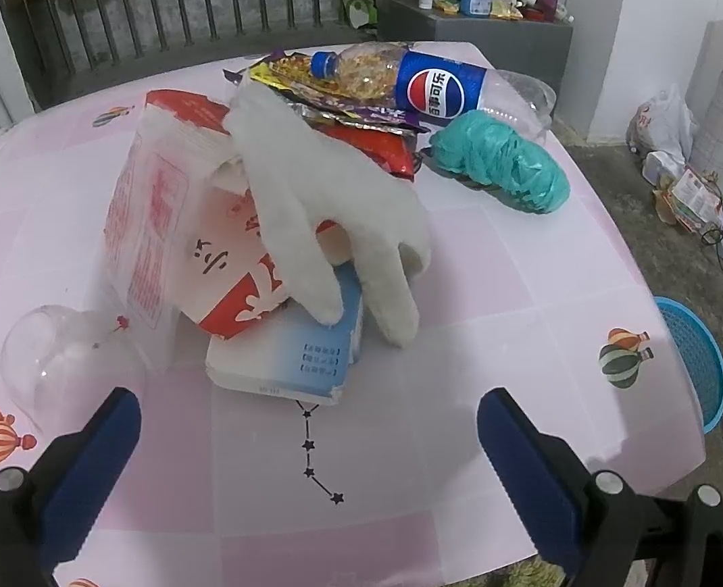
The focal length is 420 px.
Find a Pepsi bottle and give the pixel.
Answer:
[432,86]

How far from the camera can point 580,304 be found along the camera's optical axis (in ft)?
0.866

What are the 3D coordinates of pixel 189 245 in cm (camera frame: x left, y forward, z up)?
(8.5, 19.2, 2.4)

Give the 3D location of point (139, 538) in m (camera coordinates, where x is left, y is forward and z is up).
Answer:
(0.106, 0.160, -0.126)

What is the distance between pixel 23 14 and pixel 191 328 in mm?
2694

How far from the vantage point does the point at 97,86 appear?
1727 mm

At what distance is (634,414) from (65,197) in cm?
50.0

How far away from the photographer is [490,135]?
0.958ft

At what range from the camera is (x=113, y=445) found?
8.2 cm

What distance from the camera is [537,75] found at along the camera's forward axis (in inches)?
44.80

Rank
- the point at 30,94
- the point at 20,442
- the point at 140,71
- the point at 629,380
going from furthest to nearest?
the point at 140,71, the point at 30,94, the point at 629,380, the point at 20,442

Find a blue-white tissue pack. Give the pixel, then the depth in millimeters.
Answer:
(291, 346), 198 millimeters

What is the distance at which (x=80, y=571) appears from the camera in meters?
0.141

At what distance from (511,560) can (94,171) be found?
466mm

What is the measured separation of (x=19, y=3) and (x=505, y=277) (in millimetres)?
2812

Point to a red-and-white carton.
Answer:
(196, 245)

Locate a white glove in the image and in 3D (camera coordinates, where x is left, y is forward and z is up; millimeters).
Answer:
[338, 203], at (10, 181, 40)

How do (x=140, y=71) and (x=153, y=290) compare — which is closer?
(x=153, y=290)

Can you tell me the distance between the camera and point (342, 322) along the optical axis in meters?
0.203

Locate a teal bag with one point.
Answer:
(499,159)

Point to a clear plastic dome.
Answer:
(60, 353)

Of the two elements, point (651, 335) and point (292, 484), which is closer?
point (292, 484)

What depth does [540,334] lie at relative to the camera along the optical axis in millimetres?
248
